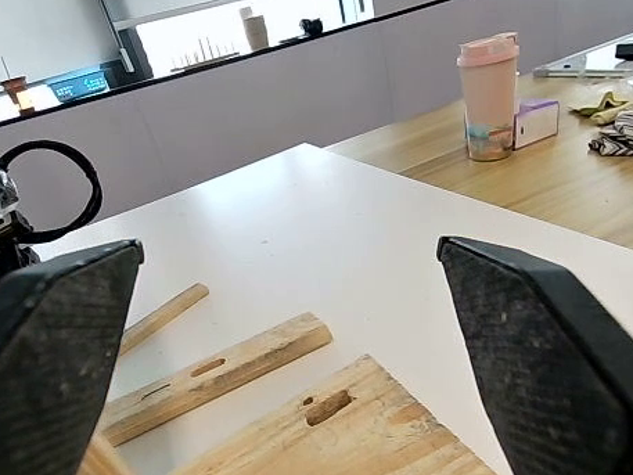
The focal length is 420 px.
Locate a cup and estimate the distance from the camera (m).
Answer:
(486, 97), 0.686 m

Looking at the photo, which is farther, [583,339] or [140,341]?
[140,341]

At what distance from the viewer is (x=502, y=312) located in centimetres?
7.7

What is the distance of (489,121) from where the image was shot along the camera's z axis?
702 mm

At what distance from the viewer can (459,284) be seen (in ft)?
0.311

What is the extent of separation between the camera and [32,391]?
5.9 cm

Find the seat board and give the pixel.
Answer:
[345, 474]

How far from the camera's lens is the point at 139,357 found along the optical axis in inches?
17.10

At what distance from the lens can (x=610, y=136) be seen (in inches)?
25.18

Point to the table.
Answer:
[359, 209]

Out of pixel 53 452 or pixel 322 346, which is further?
pixel 322 346

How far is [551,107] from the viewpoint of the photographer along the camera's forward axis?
0.731 m

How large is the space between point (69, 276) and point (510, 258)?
0.078 m

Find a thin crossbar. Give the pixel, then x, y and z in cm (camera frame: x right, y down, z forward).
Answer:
(166,313), at (-17.8, 9.1, 48.7)

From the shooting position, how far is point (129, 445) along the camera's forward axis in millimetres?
332

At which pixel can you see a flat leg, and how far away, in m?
[214,375], 0.359 m

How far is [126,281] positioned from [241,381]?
301mm

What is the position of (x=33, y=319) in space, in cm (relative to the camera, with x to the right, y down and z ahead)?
(-4.2, 1.2, 6.0)

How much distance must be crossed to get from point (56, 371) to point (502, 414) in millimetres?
77

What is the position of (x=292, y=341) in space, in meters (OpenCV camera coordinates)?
(-0.022, 0.095, 0.382)

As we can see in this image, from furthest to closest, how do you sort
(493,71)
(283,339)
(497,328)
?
(493,71)
(283,339)
(497,328)

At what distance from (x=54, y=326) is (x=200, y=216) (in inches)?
28.40
